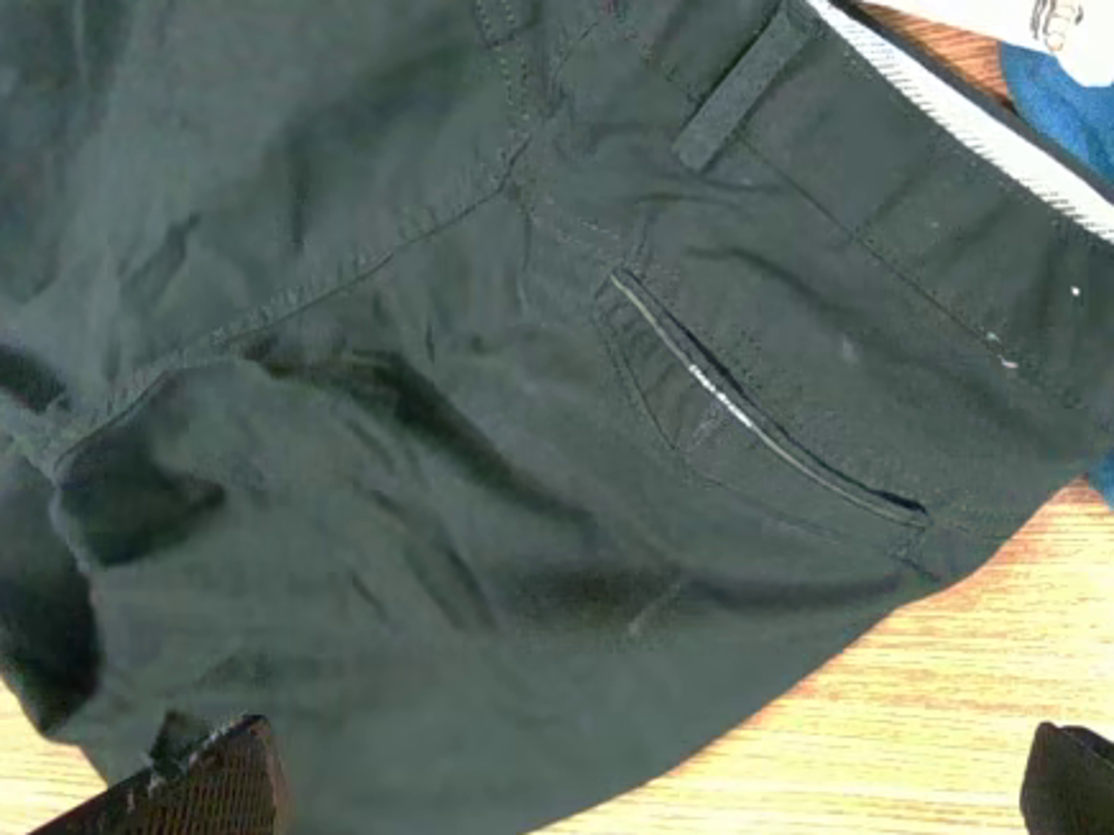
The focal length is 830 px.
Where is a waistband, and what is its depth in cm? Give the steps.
Pixel: (892, 141)
Edge pixels: (869, 249), (975, 86)
Span in the image = sqrt((975 - 869)^2 + (249 - 86)^2) = 194 px
Actual span: about 5.0 cm
Distance = focal length * actual span / span in the image = 830 * 5.0 / 194 = 21.4 cm
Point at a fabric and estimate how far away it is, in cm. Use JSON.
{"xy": [471, 422], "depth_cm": 29.9}
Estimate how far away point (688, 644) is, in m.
0.280
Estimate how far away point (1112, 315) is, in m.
0.194
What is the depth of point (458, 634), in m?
0.320
